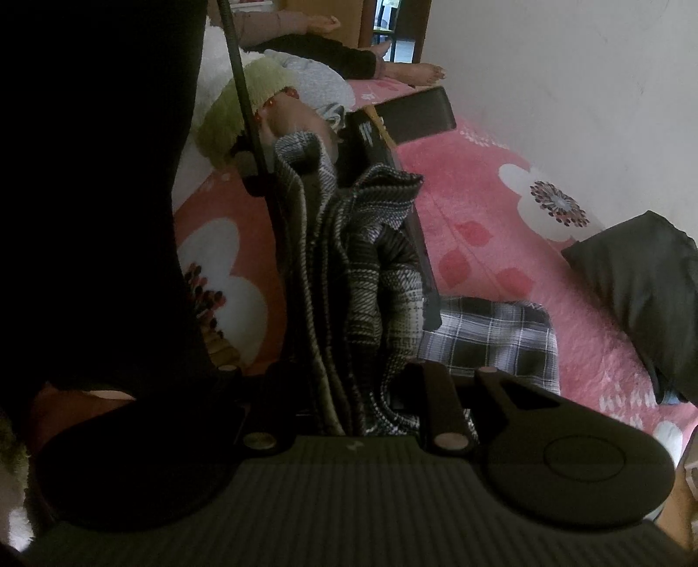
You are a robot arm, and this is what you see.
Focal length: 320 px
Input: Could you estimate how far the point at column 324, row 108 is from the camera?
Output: 459 mm.
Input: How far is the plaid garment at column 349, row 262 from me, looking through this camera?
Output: 105 mm.
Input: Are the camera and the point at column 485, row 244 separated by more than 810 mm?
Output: No.
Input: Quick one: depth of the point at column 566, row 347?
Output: 286 mm.
